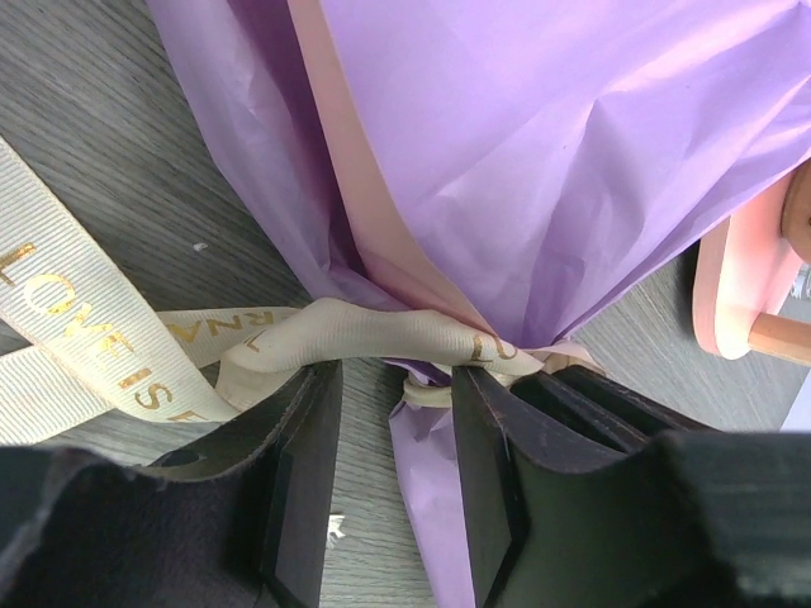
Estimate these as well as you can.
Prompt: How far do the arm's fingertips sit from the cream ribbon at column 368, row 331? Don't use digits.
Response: Three centimetres.

